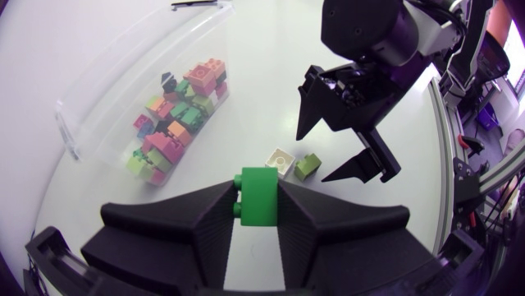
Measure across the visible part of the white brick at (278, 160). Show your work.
Real size ≈ 3.5 cm
Edges: (271, 155), (291, 170)
Apparent size = √((291 − 271)² + (170 − 155)²) = 25 px
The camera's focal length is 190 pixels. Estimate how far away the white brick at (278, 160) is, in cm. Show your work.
Depth = focal length × real size / apparent size = 190 × 3.5 / 25 = 26.6 cm
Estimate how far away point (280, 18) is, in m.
0.557
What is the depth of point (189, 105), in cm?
26.1
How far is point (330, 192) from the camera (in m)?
0.248
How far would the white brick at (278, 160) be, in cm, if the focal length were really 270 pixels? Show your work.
Depth = focal length × real size / apparent size = 270 × 3.5 / 25 = 37.8 cm
